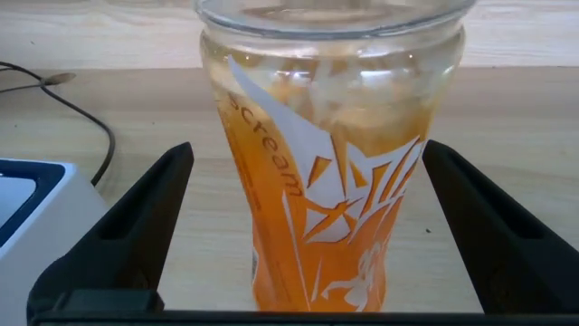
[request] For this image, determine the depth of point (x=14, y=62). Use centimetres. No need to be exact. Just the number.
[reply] 49
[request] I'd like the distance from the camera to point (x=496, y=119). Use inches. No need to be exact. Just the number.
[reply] 12
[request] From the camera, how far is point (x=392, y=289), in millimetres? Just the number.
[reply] 177
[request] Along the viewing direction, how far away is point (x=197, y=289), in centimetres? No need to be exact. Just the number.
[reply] 18
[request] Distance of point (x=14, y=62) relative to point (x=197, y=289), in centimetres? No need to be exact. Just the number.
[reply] 56
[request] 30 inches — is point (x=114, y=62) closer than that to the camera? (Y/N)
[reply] Y
